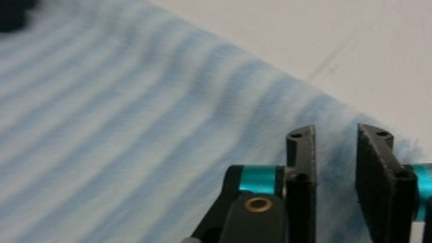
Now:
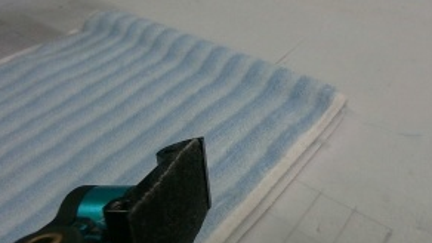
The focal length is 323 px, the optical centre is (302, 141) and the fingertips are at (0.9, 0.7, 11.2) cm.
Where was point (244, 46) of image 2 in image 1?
[261, 43]
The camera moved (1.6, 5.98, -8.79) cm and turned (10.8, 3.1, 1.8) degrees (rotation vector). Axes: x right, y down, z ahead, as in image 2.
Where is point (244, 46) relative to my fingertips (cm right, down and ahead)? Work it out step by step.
Match in image 1: (261, 43)
Lens distortion: small
Corrected for the turn = (261, 43) rotated by (-10.8, -3.1, -1.8) degrees = (243, 108)
Parallax in y = 108 - 46 = 62 px
Pixels from centre = 108 - 141 = -33 px
Depth = (focal length × move down - pixels from centre × move ahead) / parallax = (323 × 5.98 - (-33) × (-8.79)) / 62 = (1931.54 - 290.07) / 62 = 1641.47 / 62 = 26.5 cm
Right of the camera = (x - centre x) × depth / focal length = (244 - 302) × 26.5 / 323 = -4.8 cm
Down from the camera = (y - centre y) × depth / focal length = (46 - 141) × 26.5 / 323 = -7.8 cm
From the fingertips = (right, down, depth) - fingertips = (-4.8, -7.8, 26.5) - (0.9, 0.7, 11.2) = (-5.7, -8.5, 15.3) cm
Between the fingers? no
